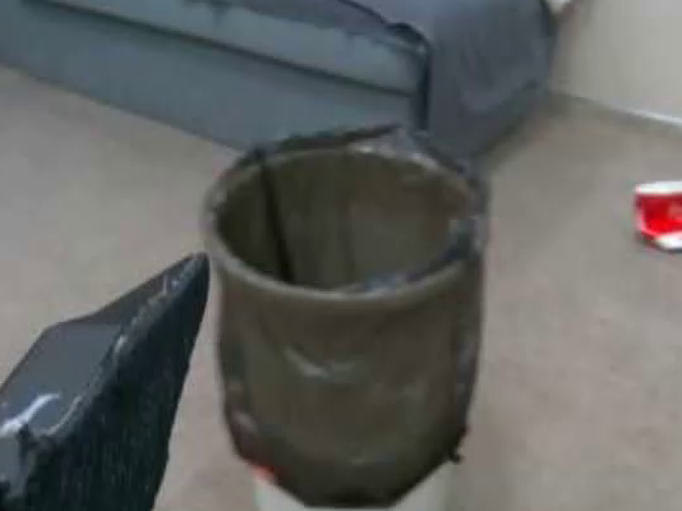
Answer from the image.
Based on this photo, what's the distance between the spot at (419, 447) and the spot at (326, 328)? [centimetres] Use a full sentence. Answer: Between the spot at (419, 447) and the spot at (326, 328), the distance is 12.6cm.
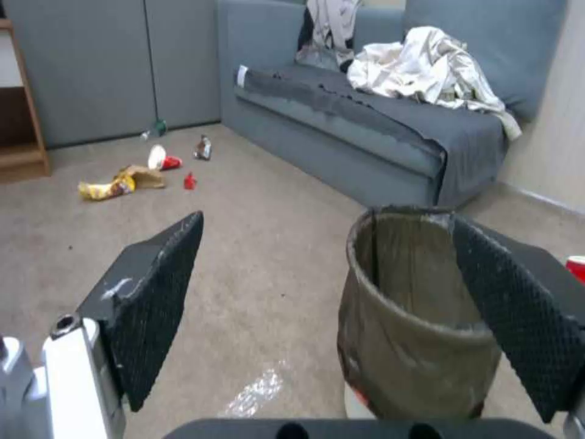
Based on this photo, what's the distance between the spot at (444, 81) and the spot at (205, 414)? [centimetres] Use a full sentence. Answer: Between the spot at (444, 81) and the spot at (205, 414), the distance is 122.2cm.
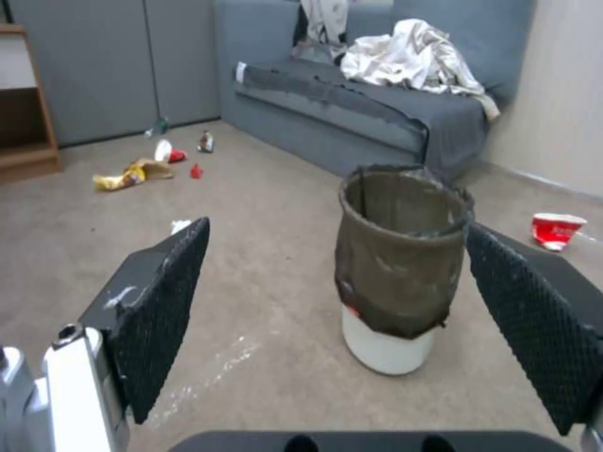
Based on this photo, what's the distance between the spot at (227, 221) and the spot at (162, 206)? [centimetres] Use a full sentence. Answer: Between the spot at (227, 221) and the spot at (162, 206), the distance is 26.2cm.
